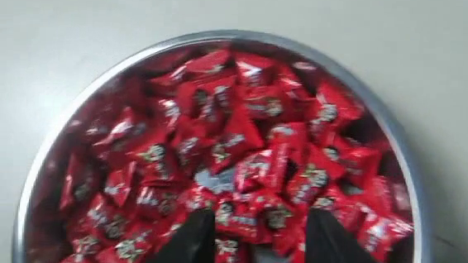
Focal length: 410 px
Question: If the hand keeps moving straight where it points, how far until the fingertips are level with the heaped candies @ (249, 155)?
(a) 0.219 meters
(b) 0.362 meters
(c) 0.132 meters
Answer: (c)

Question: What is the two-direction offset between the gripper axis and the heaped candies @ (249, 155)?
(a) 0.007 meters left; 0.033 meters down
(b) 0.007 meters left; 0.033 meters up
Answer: (a)

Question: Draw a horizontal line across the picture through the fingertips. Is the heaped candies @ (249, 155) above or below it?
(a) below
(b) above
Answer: (b)

